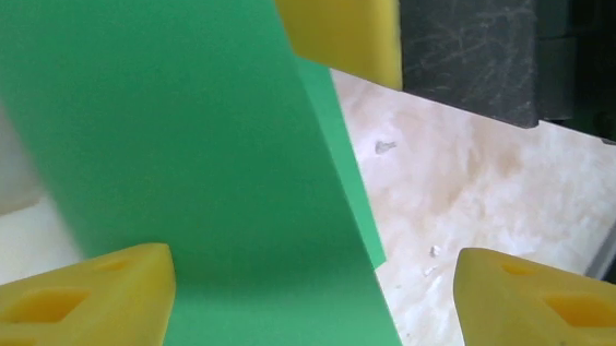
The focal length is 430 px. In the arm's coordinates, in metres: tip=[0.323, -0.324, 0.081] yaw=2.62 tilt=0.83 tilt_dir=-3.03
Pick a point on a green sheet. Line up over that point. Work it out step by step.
Green sheet: at (128, 35)
Spot straight below the gripper: (308, 263)
Gap right in the picture: about -0.033 m
Gap up in the picture: about 0.049 m
Picture right, in the arm's axes = (cos(yaw), sin(yaw)) = (cos(2.62), sin(2.62)) = (-0.867, 0.498)
Picture up, in the arm's axes = (-sin(yaw), cos(yaw)) = (-0.498, -0.867)
Move = gap right * picture right + gap up * picture up = -0.033 * (-0.867, 0.498) + 0.049 * (-0.498, -0.867) = (0.004, -0.059) m
Goal = tip + move = (0.323, -0.324) + (0.004, -0.059) = (0.327, -0.383) m
Distance to move = sqrt(0.004^2 + (-0.059)^2) = 0.059 m
Lined up before moving (within 0.02 m)? 0.059 >= 0.02, so no
